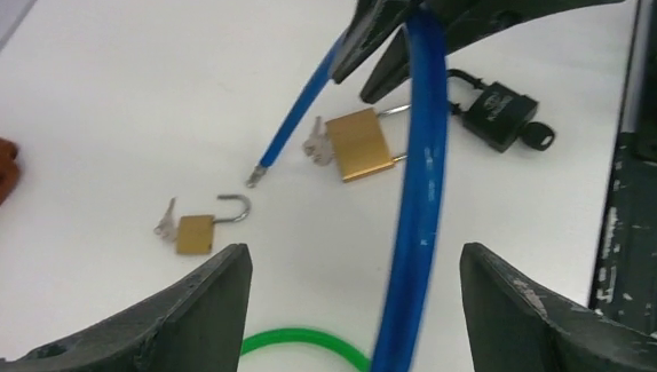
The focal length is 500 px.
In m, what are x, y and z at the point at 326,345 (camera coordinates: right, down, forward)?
(-0.001, 0.130, 0.402)

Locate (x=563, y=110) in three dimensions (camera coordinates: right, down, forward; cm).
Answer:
(22.5, -7.2, 45.7)

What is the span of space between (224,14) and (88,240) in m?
0.29

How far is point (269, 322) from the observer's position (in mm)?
431

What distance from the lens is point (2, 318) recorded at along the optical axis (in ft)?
1.58

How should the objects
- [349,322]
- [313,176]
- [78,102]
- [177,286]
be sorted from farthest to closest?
[78,102]
[313,176]
[349,322]
[177,286]

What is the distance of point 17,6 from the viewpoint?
0.66 m

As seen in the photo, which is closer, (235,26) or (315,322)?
(315,322)

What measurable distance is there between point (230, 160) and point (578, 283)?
0.34 metres

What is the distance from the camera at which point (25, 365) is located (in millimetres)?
67

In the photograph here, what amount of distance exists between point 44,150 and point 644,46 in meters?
0.63

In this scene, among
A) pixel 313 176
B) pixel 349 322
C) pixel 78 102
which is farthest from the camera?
pixel 78 102

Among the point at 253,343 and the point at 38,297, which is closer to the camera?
the point at 253,343

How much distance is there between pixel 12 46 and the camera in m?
0.63

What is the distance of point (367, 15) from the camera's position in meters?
0.19

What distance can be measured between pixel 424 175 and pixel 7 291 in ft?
1.64

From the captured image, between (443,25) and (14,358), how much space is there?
48.4cm

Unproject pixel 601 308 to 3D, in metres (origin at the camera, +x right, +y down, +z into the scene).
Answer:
(0.220, 0.099, 0.381)

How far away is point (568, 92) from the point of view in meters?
0.46

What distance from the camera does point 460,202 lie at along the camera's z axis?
440 mm

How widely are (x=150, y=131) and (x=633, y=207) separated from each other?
476 mm

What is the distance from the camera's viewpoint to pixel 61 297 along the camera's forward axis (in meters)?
0.48

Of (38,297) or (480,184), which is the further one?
(38,297)
